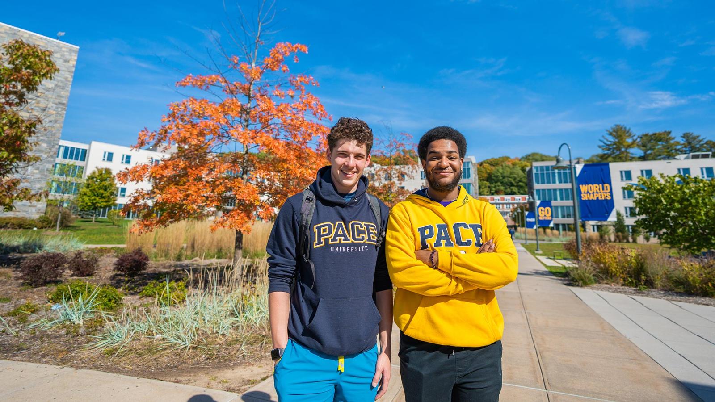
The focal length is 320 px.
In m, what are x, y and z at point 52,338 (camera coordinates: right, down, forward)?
(-3.82, 1.73, 4.02)

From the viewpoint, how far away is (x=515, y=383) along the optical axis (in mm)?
3068

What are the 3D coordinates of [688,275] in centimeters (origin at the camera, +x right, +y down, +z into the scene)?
(771, 173, 747)

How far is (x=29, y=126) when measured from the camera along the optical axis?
7.40m

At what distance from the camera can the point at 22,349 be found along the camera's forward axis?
3.68 m

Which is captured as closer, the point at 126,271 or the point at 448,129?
the point at 448,129

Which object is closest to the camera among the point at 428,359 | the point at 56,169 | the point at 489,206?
the point at 428,359

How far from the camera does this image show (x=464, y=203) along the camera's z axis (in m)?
1.90

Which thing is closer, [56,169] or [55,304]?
[55,304]

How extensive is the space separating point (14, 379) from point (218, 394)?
189 cm

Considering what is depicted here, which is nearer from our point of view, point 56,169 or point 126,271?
point 126,271

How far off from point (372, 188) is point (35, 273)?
8.43 m

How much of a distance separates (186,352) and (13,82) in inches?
361

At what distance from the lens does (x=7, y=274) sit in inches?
289

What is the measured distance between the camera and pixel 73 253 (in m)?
10.3

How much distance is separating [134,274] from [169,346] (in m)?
5.16

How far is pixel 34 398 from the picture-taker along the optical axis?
2486 mm

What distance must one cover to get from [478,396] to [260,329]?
11.3ft

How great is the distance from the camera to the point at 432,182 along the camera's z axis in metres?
1.86

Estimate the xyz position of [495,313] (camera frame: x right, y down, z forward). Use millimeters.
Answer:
(752, 613, 1749)

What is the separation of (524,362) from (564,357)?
1.85ft

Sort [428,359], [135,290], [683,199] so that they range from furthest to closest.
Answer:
[683,199]
[135,290]
[428,359]

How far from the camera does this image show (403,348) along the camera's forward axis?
173 centimetres
